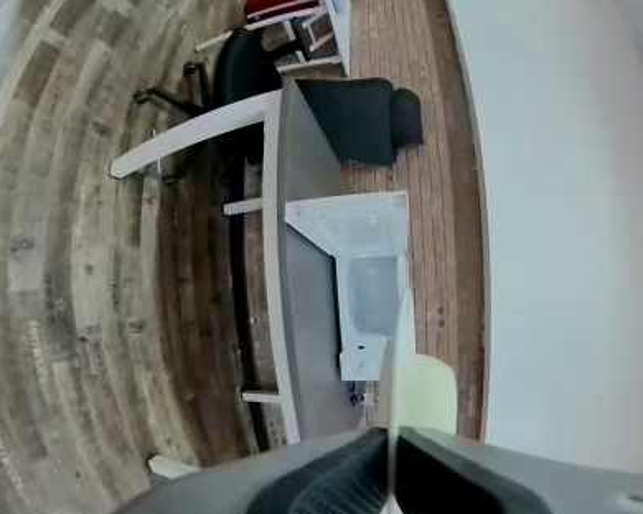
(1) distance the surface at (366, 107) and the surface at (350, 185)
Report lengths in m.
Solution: It's about 0.423 m.
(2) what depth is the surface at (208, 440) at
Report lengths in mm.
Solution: Roughly 1077 mm.
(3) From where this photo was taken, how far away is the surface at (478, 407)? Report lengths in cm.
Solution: I'd estimate 104.4 cm.
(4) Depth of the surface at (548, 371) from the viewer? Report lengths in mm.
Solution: 840 mm.
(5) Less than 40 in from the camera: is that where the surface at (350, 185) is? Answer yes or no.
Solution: no
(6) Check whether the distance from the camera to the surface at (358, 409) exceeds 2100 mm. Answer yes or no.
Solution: no
